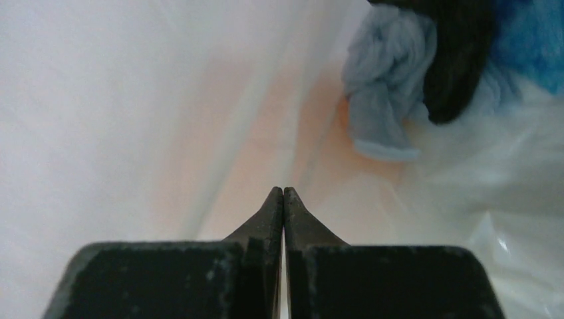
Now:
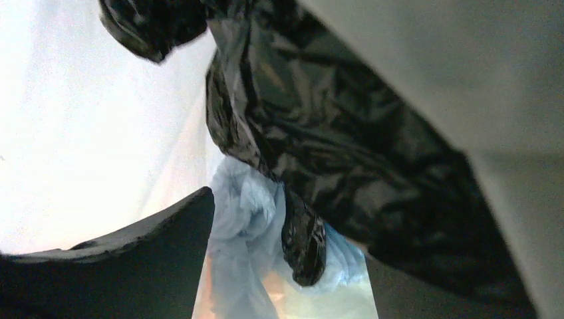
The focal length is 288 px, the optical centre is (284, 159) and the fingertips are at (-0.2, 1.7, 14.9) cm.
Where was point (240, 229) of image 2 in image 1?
[379, 75]
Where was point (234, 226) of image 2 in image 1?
[374, 70]
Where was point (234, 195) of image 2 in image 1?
[378, 41]
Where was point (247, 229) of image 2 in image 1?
[385, 76]
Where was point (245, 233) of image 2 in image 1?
[383, 79]
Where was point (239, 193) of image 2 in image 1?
[383, 39]
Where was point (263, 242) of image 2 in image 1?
[401, 88]
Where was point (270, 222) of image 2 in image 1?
[415, 64]
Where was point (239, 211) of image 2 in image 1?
[382, 56]
